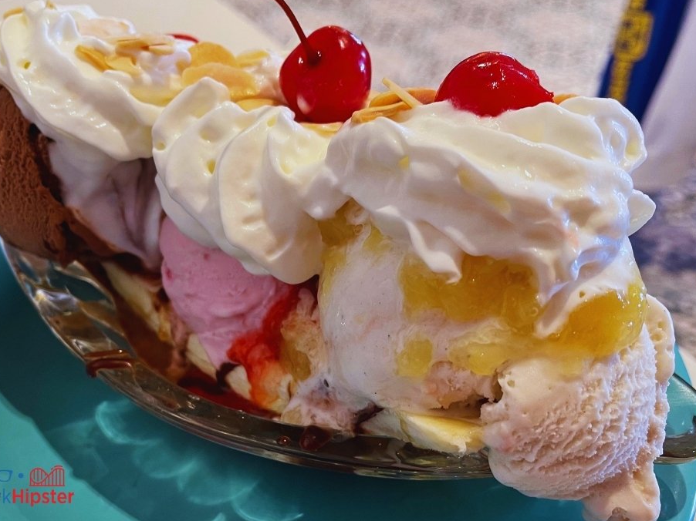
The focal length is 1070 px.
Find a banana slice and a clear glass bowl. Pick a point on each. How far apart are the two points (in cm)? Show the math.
Banana slice: pixel (429, 431), depth ≈ 26.9 cm
Clear glass bowl: pixel (263, 434), depth ≈ 28.6 cm
Gap across the image ≈ 4.2 cm
Depth gap = 28.6 - 26.9 = 1.7 cm
Distance = √(gap across the image² + depth gap²) = √(4.2² + 1.7²) = 4.5 cm
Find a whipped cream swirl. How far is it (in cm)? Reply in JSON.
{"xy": [495, 183], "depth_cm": 24.4}
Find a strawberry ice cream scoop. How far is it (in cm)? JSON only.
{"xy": [214, 291], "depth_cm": 31.4}
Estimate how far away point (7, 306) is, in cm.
35.7
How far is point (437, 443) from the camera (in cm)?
26.9
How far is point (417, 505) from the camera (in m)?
0.299
